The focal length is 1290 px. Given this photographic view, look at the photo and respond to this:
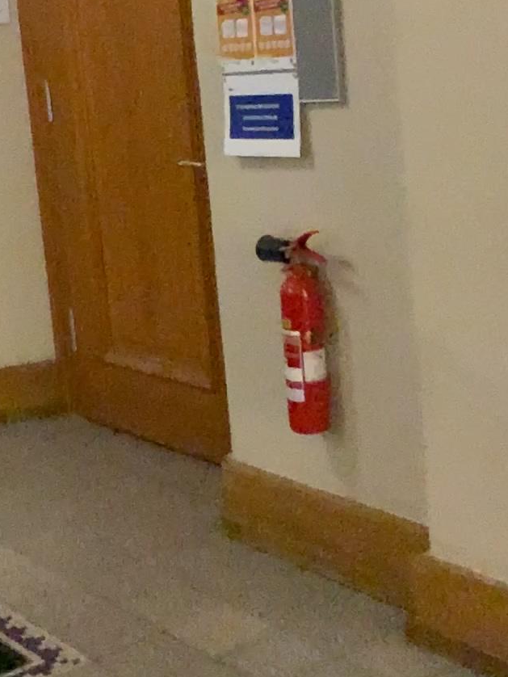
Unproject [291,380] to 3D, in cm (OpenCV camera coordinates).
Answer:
(10, 11, 340)

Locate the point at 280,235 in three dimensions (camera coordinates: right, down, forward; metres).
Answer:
(0.07, -0.26, 3.30)

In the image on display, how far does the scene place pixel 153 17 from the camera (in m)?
4.09

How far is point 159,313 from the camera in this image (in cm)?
442

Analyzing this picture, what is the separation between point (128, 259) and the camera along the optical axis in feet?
14.8

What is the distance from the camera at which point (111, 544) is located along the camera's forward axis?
374 cm

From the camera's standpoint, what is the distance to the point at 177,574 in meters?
3.51

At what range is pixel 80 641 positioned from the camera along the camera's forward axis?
10.3 feet

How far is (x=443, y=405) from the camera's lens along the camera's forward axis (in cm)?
284

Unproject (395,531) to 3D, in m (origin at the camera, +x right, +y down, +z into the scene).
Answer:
(0.34, 0.46, 3.20)

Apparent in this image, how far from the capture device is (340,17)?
303cm

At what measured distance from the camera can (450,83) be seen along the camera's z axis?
2637 mm
